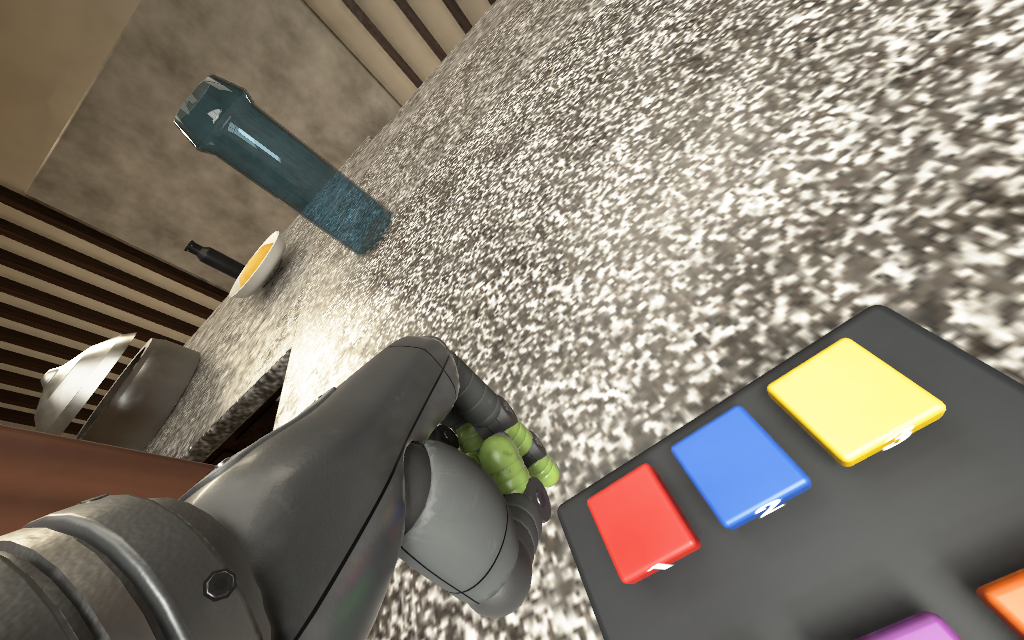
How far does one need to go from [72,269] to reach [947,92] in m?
5.513

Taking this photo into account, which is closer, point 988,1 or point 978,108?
point 978,108

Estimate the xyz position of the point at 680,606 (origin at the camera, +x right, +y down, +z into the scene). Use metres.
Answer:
(0.082, 0.140, 0.177)

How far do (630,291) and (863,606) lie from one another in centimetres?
21.3

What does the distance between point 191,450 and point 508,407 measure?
111.9 centimetres

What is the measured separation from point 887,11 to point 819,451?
0.352m

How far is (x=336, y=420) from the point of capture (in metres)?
0.085

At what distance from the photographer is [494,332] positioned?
382mm

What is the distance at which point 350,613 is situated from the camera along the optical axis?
0.064 m

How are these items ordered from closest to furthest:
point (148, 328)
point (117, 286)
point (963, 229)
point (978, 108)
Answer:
point (963, 229), point (978, 108), point (117, 286), point (148, 328)

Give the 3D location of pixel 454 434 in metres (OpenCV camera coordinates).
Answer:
(-0.030, 0.059, 0.186)

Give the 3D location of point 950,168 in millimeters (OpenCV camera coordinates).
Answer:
(250, -86, 206)

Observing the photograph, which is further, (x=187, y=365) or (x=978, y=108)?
(x=187, y=365)

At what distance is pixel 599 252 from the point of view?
1.131 feet

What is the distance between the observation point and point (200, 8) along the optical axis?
2.545m

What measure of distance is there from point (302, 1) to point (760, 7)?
356.2 centimetres

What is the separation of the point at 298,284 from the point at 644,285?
1.030 m

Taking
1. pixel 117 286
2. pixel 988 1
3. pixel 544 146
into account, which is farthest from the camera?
pixel 117 286

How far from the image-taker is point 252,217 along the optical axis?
346.7cm

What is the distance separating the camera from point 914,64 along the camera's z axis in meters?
0.247

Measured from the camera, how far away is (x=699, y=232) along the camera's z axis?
287 millimetres

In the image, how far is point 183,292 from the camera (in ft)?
12.699
